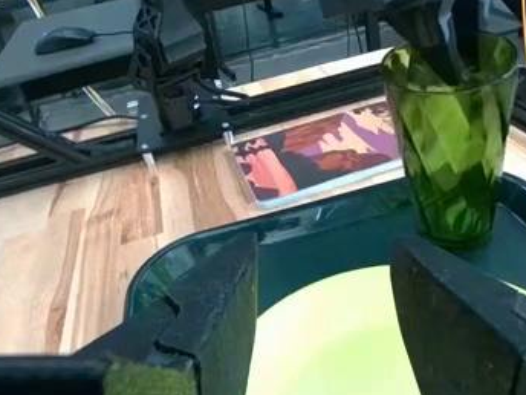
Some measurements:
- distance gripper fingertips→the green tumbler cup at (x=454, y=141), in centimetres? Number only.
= 26.6
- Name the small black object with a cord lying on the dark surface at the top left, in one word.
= Mouse
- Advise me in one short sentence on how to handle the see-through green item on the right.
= Grip it gently around its sides and keep it upright so it doesn't slip or break.
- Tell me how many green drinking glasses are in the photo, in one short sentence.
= There is one green drinking glass.
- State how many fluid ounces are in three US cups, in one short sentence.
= There are 24 US fluid ounces in three US cups.
